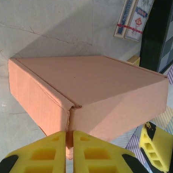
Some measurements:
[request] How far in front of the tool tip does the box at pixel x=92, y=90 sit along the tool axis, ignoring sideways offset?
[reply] 3.2 cm.
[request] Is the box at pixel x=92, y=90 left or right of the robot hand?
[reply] Right.
